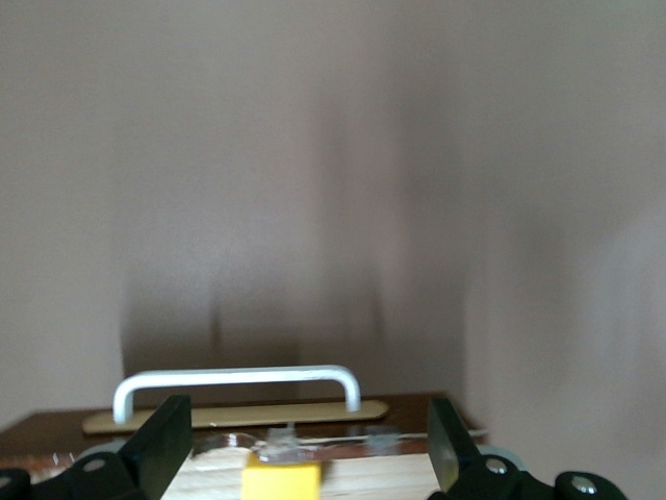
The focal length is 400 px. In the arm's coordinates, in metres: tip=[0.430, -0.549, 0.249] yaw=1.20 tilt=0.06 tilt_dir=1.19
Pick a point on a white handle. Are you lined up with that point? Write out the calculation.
White handle: pixel (319, 372)
Spot straight below the gripper: (311, 292)
Offset right in the image ≈ 0.006 m
Offset up in the image ≈ -0.032 m
Image right, in the arm's axes = (cos(yaw), sin(yaw)) = (cos(1.20), sin(1.20)) = (0.362, 0.932)
Image up, in the arm's axes = (-sin(yaw), cos(yaw)) = (-0.932, 0.362)
Move = offset right · image right + offset up · image up = 0.006 · (0.362, 0.932) + (-0.032) · (-0.932, 0.362) = (0.032, -0.006) m
Target = tip + move = (0.430, -0.549) + (0.032, -0.006) = (0.462, -0.555) m
Distance to move = √(0.032² + (-0.006)²) = 0.033 m
Lined up (within 0.02 m)? 0.033 ≥ 0.02, so no
